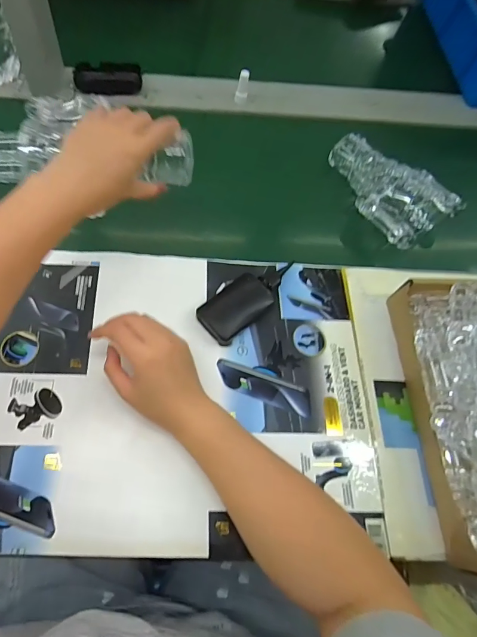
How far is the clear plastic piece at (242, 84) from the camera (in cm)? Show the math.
Edges: (247, 69), (239, 103)
True size ≈ 5.9 cm
Size in the image = sqrt((247 - 239)^2 + (103 - 69)^2) = 35 px
Focal length ≈ 380 px
Depth = focal length * true size / size in the image = 380 * 5.9 / 35 = 64.1 cm
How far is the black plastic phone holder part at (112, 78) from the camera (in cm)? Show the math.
Edges: (72, 78), (142, 78)
True size ≈ 12.1 cm
Size in the image = 142 - 72 = 70 px
Depth = focal length * true size / size in the image = 380 * 12.1 / 70 = 65.7 cm
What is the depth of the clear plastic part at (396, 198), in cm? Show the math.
Edges: (342, 137), (433, 228)
True size ≈ 18.8 cm
Size in the image = sqrt((433 - 342)^2 + (228 - 137)^2) = 129 px
Depth = focal length * true size / size in the image = 380 * 18.8 / 129 = 55.4 cm
